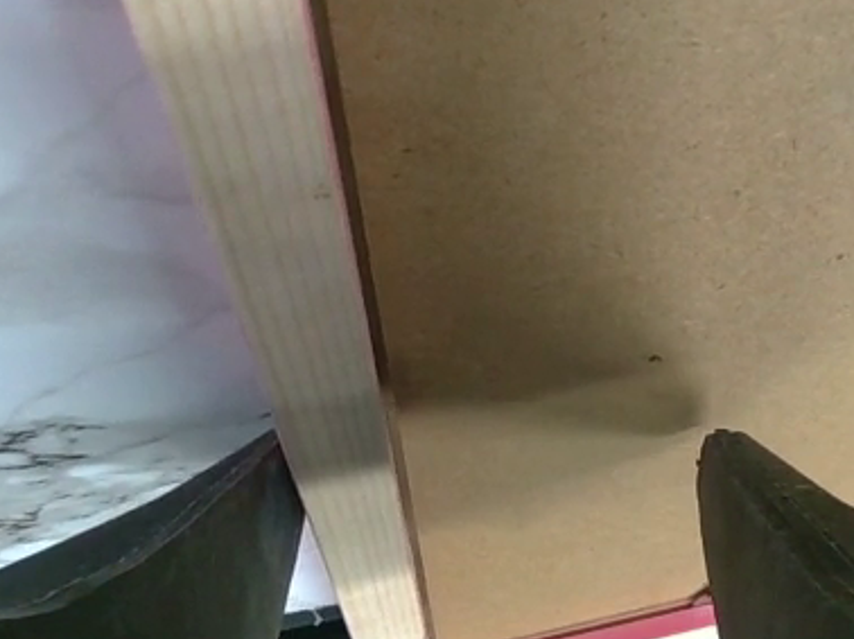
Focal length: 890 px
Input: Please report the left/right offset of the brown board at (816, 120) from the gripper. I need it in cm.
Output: It's 4.3 cm to the right.
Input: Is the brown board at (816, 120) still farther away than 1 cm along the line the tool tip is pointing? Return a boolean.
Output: true
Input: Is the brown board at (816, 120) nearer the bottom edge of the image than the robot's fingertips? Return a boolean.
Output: False.
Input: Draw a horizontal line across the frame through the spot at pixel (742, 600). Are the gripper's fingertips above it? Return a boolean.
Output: True.
